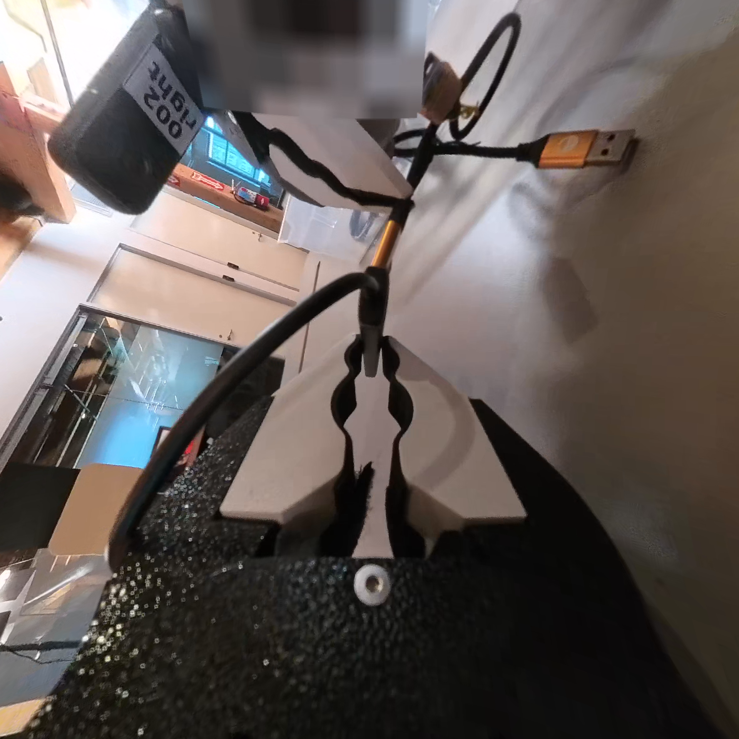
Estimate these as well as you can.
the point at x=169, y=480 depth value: 1.55 metres
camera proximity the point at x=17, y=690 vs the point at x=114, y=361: the point at x=17, y=690
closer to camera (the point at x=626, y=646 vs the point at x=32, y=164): the point at x=626, y=646
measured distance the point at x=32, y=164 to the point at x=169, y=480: 3.74 metres
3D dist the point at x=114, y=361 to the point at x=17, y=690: 2.74 metres
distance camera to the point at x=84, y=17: 3.30 metres
